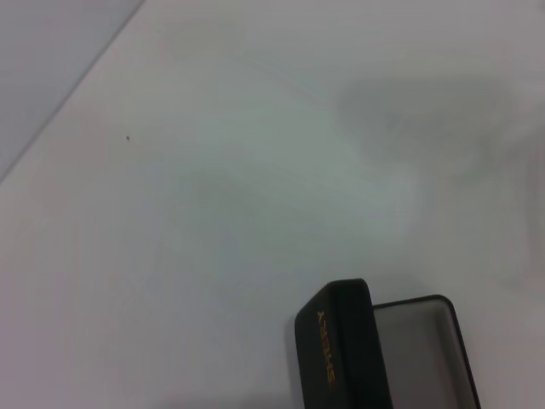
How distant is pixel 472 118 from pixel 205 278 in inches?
7.96

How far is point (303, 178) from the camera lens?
1.135 ft

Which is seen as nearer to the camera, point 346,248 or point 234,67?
point 346,248

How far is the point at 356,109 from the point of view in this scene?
0.353 metres

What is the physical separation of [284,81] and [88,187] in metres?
0.163

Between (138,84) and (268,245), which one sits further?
(138,84)

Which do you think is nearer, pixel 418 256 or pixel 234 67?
pixel 418 256

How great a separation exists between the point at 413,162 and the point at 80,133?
0.249 meters

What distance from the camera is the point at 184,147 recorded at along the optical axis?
0.375 metres

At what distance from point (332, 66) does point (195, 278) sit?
6.92 inches

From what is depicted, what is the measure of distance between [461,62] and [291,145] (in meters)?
0.128

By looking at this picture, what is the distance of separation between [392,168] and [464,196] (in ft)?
0.153

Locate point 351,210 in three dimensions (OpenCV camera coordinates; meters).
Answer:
(0.054, 0.002, 0.331)

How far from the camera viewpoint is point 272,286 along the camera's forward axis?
0.324 metres

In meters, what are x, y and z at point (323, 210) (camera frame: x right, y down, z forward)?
(0.036, 0.003, 0.335)

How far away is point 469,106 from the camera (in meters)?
0.344

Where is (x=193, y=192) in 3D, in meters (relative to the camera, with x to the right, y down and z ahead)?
(-0.051, -0.010, 0.359)

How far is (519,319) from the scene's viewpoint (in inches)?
11.77

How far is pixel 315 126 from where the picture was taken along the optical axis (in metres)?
0.359

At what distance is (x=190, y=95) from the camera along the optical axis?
0.393 meters

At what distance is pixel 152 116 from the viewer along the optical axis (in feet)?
1.291
